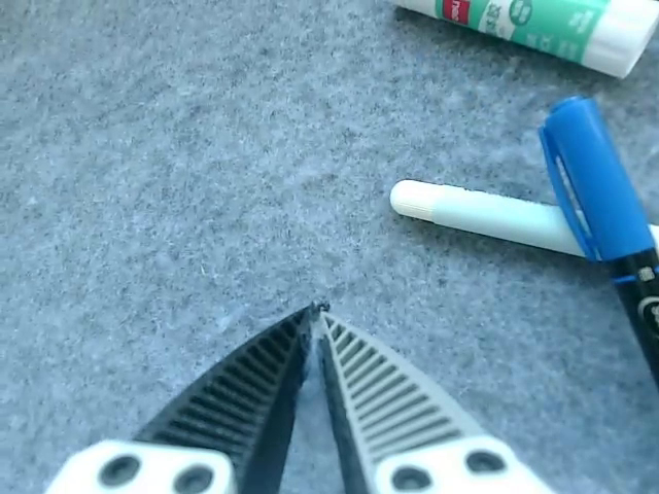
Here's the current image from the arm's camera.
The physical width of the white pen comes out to 1.2 centimeters.
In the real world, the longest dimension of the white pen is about 5.1 centimeters.
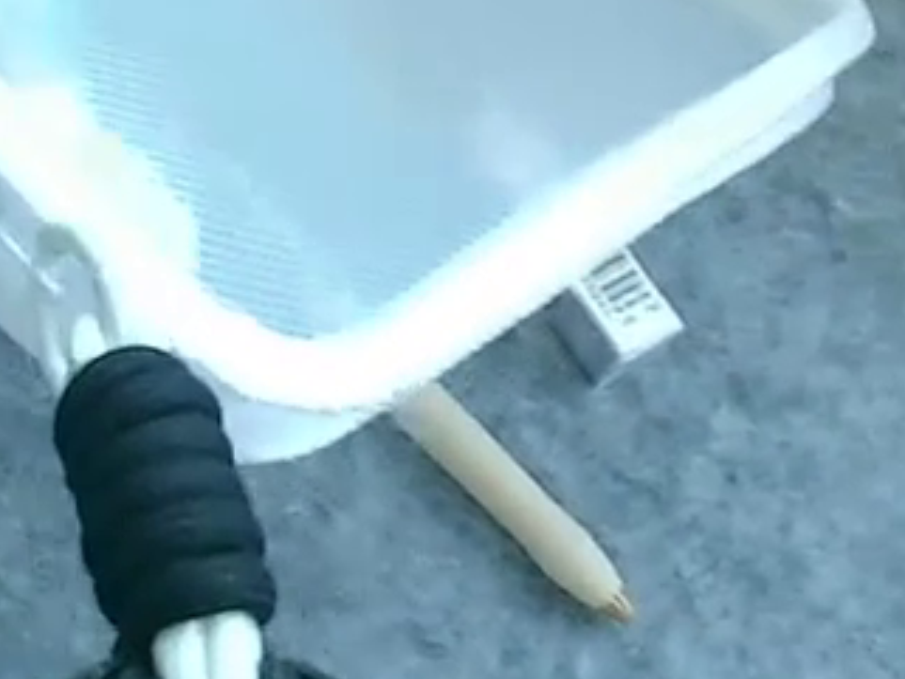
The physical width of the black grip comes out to 1.7 centimeters.
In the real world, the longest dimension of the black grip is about 3.0 centimeters.
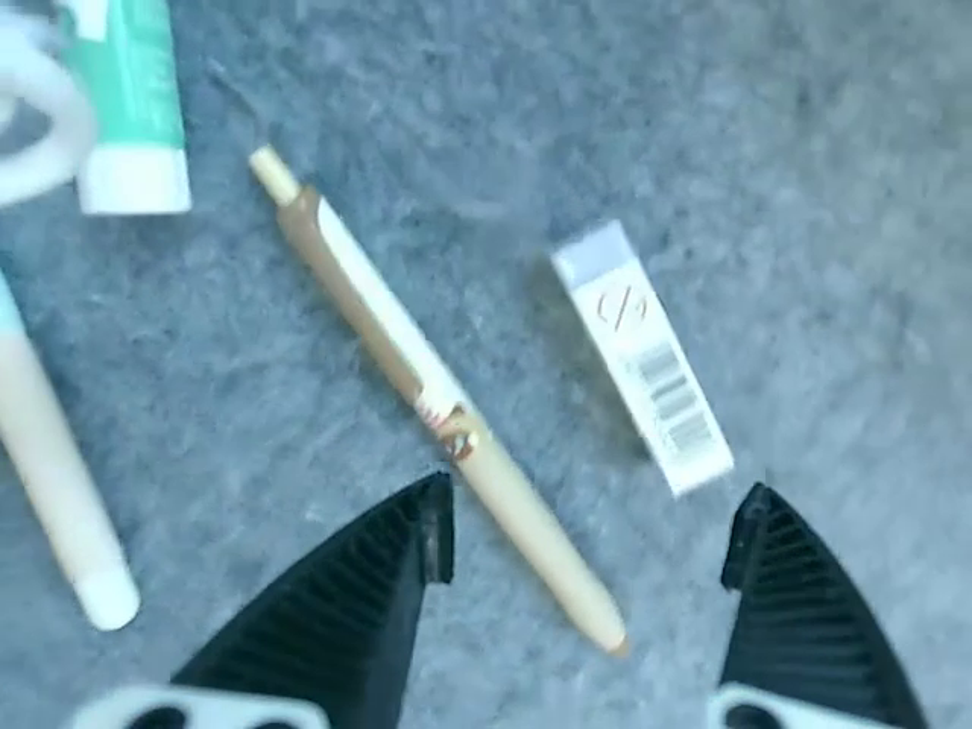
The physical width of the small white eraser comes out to 1.6 centimeters.
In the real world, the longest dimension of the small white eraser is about 6.2 centimeters.
